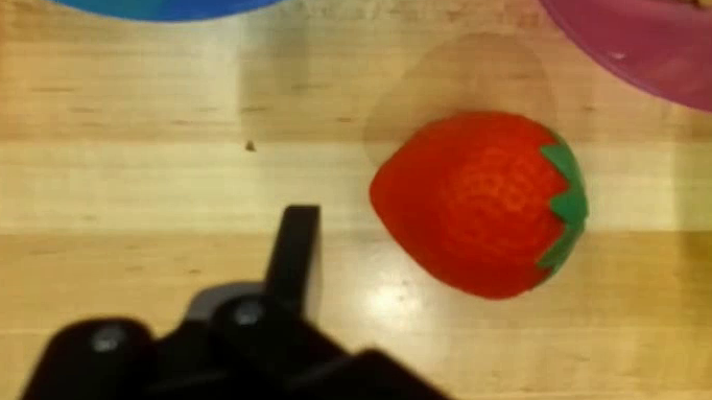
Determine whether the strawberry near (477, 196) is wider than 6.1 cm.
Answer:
no
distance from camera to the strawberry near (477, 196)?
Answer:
about 17.0 cm
